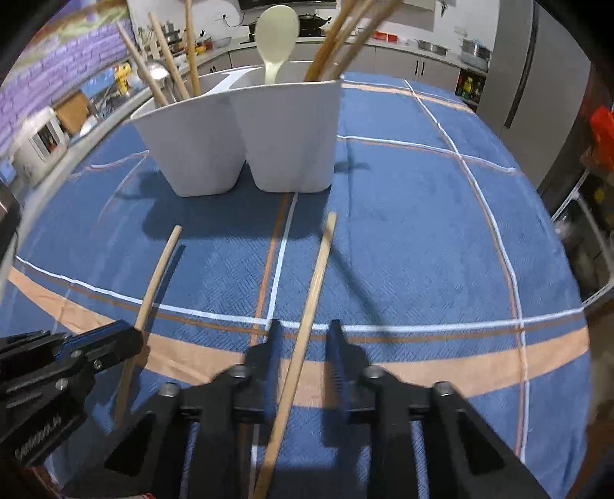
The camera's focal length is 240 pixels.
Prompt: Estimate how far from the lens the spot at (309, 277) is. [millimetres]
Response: ~146 millimetres

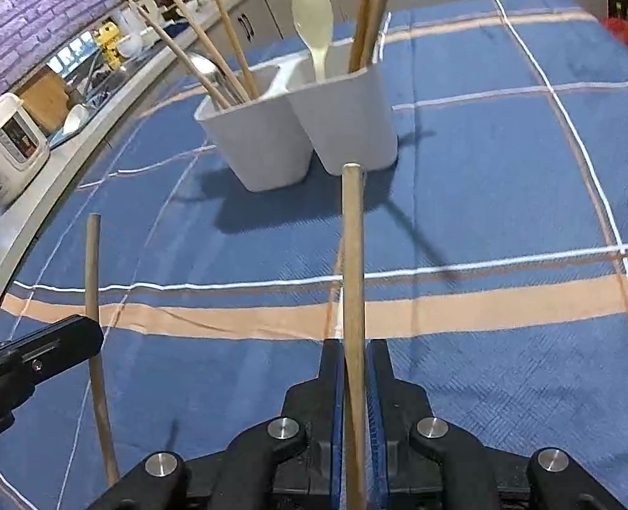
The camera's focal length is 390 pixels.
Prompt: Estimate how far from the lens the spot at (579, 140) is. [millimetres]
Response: ~254 millimetres

